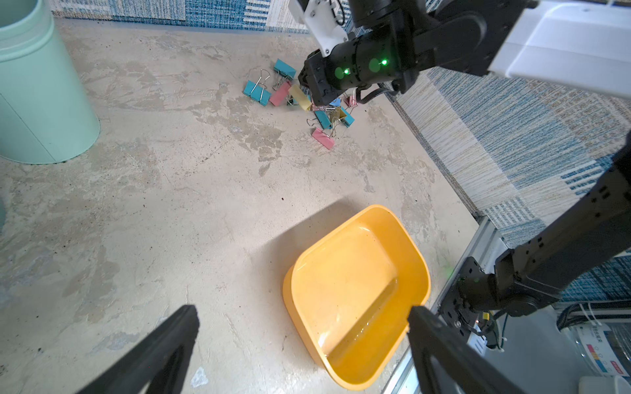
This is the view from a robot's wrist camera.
What left-right shift would put the TCP in line with the mint-green cup? Report lengths in centimetres. Roughly is fine.
left by 27cm

gripper cam: up or down to line up with the mint-green cup?
up

From the fingertips, how far forward (along the gripper axis) is the mint-green cup? Report lengths in centimetres. Roughly is fine.
17cm

